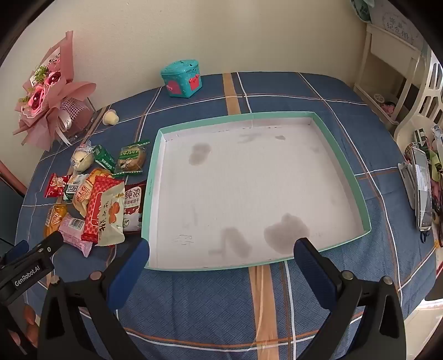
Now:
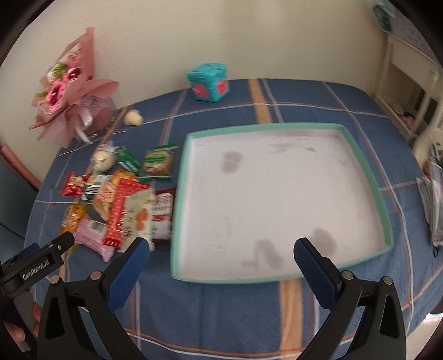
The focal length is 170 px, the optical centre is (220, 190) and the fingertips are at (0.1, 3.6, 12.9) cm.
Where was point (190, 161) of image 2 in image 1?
[160, 155]
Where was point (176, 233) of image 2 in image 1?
[146, 225]
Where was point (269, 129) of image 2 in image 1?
[238, 120]
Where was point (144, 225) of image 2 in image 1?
[116, 218]
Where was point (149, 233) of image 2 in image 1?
[120, 225]
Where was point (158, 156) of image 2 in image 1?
[131, 152]
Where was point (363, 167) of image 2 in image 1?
[336, 153]
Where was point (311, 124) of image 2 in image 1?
[281, 113]
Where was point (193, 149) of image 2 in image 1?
[163, 143]
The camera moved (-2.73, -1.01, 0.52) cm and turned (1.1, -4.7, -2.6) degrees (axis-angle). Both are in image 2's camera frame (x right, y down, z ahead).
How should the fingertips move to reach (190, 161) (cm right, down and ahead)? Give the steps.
Same point in image 1: (160, 155)
Lens distortion: too large to triangulate
Depth: about 28.6 cm
Right of the camera = (x - centre x) * depth / focal length = (190 - 220) * 28.6 / 170 = -5.0 cm
Down from the camera = (y - centre y) * depth / focal length = (161 - 190) * 28.6 / 170 = -4.9 cm
From the fingertips = (right, down, depth) - fingertips = (-5.0, -4.9, 28.6) - (0.1, 3.6, 12.9) = (-5.1, -8.5, 15.7) cm
Between the fingers? no
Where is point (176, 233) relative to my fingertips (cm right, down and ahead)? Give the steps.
Same point in image 1: (146, 225)
Lens distortion: too large to triangulate
Depth: about 20.3 cm
Right of the camera: about -5.5 cm
Down from the camera: about 5.4 cm
From the fingertips = (right, down, depth) - fingertips = (-5.5, 5.4, 20.3) - (0.1, 3.6, 12.9) = (-5.6, 1.8, 7.4) cm
Between the fingers? no
